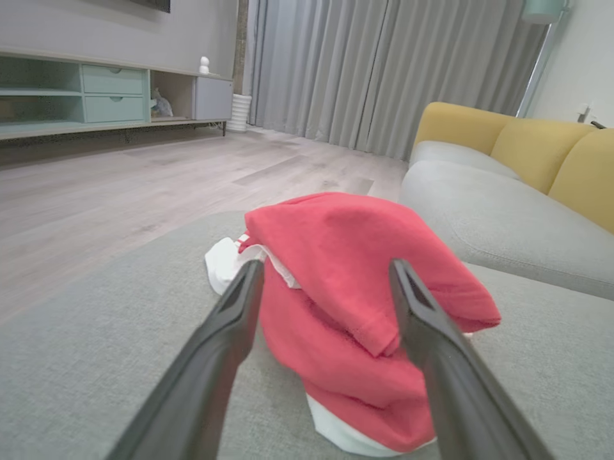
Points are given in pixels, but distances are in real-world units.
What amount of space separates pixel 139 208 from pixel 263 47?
10.012 ft

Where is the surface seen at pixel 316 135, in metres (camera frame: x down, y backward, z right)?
(-1.124, -3.780, 0.124)

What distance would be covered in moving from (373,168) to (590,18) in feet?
6.116

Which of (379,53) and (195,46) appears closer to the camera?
(195,46)

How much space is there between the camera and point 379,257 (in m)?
0.201

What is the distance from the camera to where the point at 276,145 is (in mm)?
3019

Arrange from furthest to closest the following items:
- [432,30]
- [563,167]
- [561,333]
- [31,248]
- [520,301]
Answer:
[432,30] > [563,167] > [31,248] > [520,301] > [561,333]

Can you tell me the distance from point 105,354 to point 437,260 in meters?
0.230

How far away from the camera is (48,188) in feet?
4.377

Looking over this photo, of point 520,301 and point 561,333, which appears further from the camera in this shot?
point 520,301

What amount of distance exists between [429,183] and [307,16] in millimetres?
3143

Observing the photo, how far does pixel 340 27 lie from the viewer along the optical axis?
332.5 cm

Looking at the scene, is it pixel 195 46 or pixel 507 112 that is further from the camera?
pixel 507 112

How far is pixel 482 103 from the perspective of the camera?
10.370ft

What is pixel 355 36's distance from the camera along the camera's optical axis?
331.3 cm

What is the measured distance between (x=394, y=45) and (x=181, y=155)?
2.500 meters

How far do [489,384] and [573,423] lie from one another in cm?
22.8

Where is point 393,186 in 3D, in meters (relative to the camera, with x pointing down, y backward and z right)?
(-0.327, -2.325, 0.650)

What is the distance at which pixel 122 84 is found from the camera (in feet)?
6.023

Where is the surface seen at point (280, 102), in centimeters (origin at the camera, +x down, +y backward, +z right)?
(-150.3, -376.4, -30.7)

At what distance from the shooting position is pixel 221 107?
275.7cm

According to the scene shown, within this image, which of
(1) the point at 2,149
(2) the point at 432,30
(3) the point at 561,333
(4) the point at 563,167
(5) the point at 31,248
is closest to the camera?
(3) the point at 561,333

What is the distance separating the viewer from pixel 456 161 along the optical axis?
1.720m
